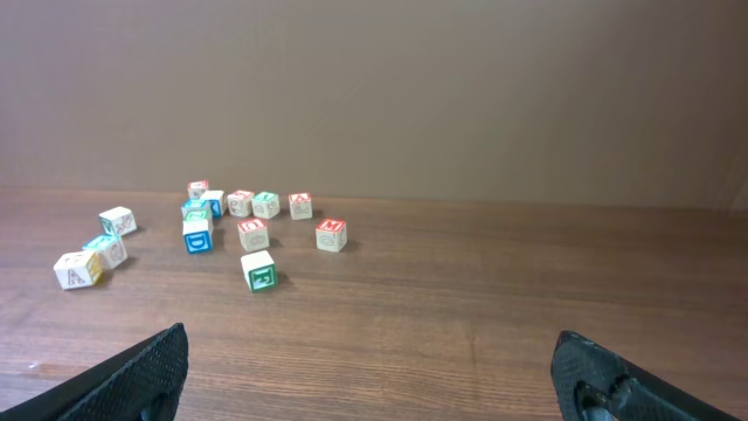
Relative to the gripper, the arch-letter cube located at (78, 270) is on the left.
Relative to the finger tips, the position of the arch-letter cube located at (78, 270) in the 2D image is higher.
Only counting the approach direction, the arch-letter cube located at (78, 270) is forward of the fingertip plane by 27.0 centimeters.
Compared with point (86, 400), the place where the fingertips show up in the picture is higher.
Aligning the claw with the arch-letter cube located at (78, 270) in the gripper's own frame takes 31.9 centimeters to the left and 15.9 centimeters down.
